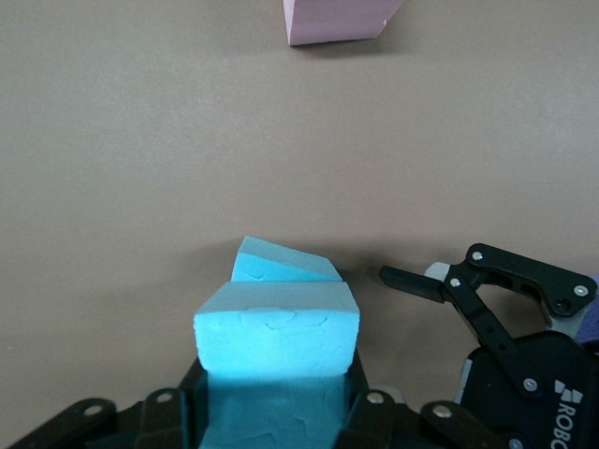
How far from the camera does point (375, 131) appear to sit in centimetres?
24.7

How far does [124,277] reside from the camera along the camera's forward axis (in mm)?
242

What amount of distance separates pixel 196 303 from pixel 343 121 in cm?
16.0

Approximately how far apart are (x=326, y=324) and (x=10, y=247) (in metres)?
0.22

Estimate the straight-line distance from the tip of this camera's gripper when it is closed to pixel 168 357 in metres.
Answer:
0.12

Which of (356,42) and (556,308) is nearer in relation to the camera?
(556,308)

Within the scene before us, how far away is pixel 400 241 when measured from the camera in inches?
10.18

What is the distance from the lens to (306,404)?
0.14 meters

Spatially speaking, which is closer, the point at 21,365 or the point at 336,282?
the point at 336,282

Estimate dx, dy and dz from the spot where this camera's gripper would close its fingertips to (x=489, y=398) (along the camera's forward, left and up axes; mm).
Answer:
(10, -101, -20)

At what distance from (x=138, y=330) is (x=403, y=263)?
0.19 m

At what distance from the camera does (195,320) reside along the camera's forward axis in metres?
0.14

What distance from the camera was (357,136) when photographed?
9.68 inches

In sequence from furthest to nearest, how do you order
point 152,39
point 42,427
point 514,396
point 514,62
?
point 514,62 → point 152,39 → point 514,396 → point 42,427

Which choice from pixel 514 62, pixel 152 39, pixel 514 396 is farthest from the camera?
pixel 514 62

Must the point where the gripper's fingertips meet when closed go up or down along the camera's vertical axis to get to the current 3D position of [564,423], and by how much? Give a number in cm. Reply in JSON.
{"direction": "down", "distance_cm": 2.6}

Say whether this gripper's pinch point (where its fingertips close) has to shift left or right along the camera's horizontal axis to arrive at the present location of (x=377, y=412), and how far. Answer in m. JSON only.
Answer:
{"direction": "right", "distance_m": 0.033}

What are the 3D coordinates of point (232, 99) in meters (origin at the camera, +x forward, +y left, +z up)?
(0.234, 0.045, 0.084)

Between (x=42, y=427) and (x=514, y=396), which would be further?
(x=514, y=396)

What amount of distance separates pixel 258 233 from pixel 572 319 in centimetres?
18.4

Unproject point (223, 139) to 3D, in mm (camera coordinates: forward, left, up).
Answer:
(237, 52, 58)

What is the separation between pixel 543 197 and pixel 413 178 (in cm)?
10.2

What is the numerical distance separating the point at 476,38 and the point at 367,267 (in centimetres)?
17.4

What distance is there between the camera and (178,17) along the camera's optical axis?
8.84 inches

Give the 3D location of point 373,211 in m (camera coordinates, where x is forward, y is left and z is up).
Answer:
(0.254, -0.050, 0.012)

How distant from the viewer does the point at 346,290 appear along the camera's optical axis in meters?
0.17

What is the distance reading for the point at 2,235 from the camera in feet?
0.76
